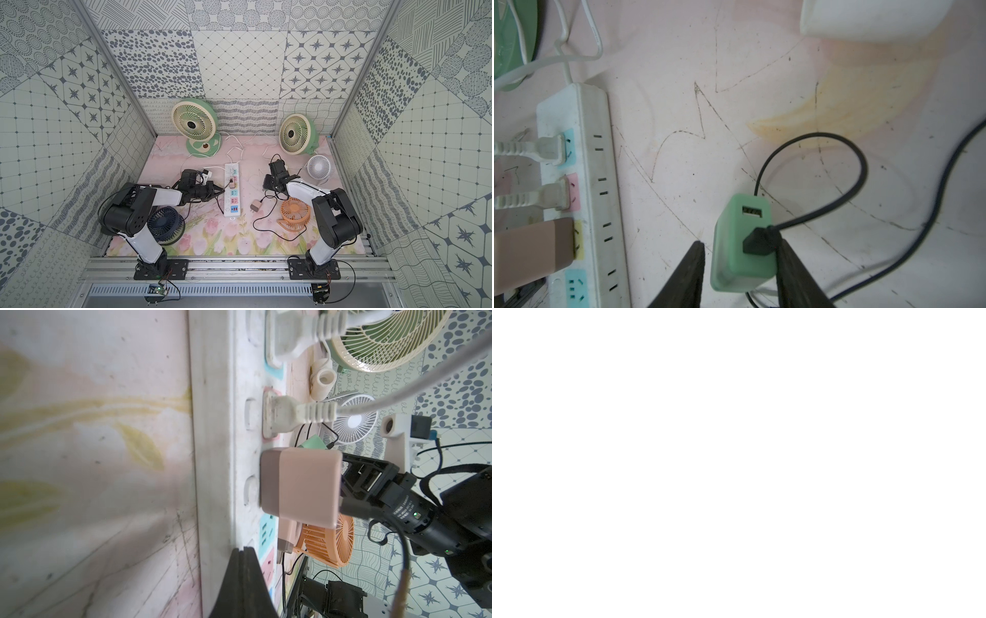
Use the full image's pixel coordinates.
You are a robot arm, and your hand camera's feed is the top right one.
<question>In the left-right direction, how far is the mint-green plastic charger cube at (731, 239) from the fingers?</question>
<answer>Left: 0.4 cm</answer>
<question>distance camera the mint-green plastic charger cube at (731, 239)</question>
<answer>Around 8.2 cm</answer>
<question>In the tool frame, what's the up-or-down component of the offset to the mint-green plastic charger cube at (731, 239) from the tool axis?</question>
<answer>Up: 1.6 cm</answer>
